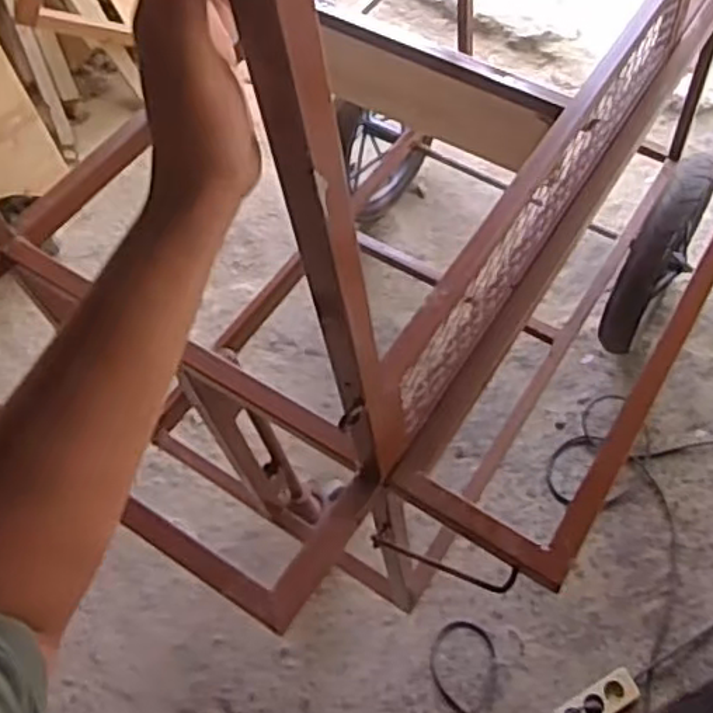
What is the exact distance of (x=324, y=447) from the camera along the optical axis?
0.909 metres

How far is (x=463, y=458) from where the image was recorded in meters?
1.867

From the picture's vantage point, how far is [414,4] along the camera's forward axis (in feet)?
8.708

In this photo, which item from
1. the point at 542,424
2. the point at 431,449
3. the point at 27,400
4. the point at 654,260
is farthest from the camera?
the point at 542,424

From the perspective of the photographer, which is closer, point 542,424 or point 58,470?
point 58,470

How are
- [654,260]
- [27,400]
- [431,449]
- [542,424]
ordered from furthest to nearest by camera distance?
[542,424]
[654,260]
[431,449]
[27,400]

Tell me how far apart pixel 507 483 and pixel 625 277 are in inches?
21.03

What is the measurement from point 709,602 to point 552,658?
1.055 ft

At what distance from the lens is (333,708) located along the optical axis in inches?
63.31

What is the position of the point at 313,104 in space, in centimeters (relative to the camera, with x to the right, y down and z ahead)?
(-2.1, -12.8, 40.4)

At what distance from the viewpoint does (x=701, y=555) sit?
1.640m

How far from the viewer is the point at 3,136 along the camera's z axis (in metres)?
2.023

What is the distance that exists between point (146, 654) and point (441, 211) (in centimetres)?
125.1

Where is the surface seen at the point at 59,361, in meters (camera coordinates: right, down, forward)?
(-0.148, 0.001, 0.428)

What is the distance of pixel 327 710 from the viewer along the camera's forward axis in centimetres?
161.1

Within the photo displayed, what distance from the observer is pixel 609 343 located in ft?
5.549

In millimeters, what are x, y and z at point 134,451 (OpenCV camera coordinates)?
(-118, 50, 459)

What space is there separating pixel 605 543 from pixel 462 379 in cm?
99.0

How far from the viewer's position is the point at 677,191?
1512mm

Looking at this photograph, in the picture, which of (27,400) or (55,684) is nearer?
(27,400)

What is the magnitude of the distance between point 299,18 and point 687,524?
1564 mm

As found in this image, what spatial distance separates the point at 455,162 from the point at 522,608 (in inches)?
43.30
